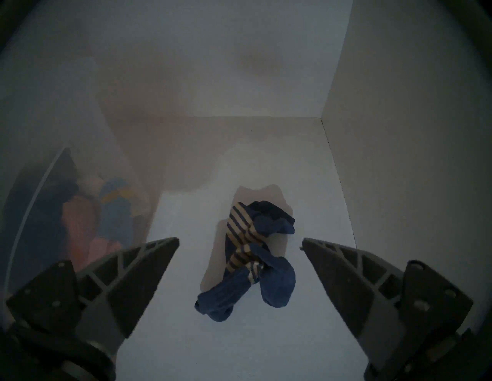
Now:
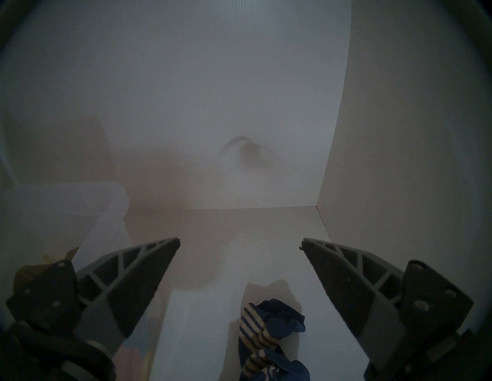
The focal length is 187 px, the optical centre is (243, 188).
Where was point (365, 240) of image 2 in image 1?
[369, 143]
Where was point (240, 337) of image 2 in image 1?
[227, 234]
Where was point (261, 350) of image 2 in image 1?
[246, 245]
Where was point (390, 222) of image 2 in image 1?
[400, 115]
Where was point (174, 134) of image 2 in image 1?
[160, 24]
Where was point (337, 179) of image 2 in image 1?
[345, 80]
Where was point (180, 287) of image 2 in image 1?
[170, 189]
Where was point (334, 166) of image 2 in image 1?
[344, 66]
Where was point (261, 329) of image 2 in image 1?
[249, 225]
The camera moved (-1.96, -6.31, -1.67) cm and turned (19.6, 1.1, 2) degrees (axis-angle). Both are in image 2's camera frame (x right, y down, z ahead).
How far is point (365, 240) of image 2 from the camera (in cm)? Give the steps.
Same point in image 1: (369, 143)
Lens distortion: too large to triangulate
Depth by eye ≈ 26.9 cm
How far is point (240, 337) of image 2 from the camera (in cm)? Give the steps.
Same point in image 1: (227, 234)
Lens distortion: too large to triangulate
Depth by eye ≈ 24.8 cm
